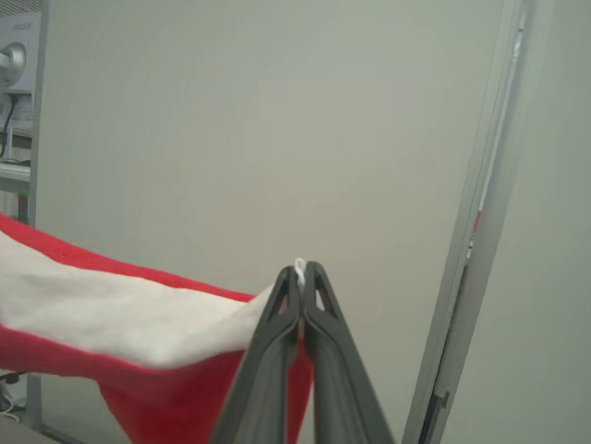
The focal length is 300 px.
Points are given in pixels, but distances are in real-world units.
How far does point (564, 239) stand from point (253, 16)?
0.565 m

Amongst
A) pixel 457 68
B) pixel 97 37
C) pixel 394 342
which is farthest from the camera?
pixel 97 37

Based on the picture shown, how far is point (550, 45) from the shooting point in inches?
15.75

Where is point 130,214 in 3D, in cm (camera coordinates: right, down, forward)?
(-30.3, -1.3, 56.4)

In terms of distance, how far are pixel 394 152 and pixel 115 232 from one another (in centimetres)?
50.8

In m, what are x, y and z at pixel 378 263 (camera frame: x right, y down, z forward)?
(0.127, 0.064, 0.460)

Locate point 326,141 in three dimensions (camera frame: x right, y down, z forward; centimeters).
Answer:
(4.6, -11.8, 46.0)

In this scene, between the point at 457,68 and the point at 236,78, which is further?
the point at 236,78

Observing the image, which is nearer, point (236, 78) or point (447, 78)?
point (447, 78)

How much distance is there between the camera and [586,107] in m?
0.408

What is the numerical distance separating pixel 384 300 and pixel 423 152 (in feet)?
0.739

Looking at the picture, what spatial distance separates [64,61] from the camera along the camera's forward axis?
56.4 cm

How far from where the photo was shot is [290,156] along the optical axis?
0.477 m

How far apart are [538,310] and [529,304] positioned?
18 mm

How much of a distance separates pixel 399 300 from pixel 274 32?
1.455 feet

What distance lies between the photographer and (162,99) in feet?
1.718

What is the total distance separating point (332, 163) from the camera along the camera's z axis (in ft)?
1.512

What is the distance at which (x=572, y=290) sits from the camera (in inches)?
17.02

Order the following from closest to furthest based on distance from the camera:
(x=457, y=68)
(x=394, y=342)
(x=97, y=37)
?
(x=457, y=68) → (x=394, y=342) → (x=97, y=37)

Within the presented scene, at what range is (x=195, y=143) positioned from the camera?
519 millimetres

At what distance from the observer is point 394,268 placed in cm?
45.8

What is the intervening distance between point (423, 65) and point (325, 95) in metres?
0.136

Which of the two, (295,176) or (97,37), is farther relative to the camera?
(97,37)
